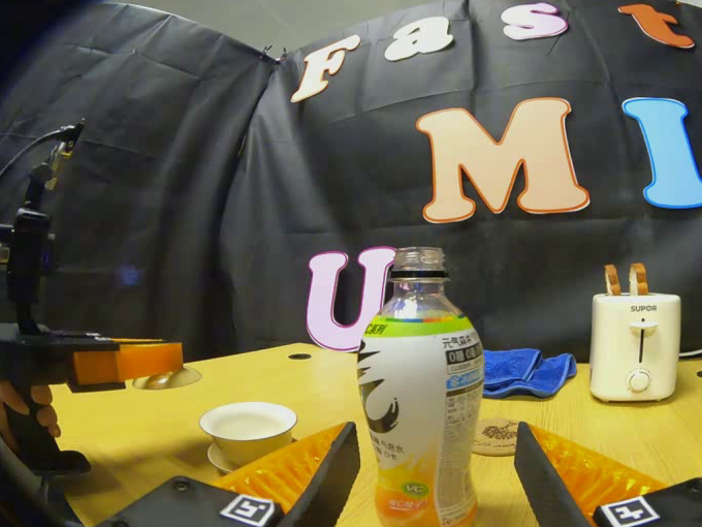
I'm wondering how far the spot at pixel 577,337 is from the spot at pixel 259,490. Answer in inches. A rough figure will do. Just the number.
29
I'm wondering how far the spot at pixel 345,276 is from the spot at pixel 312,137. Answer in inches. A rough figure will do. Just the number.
23
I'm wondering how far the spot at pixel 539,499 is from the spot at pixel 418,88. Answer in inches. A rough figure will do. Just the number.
43
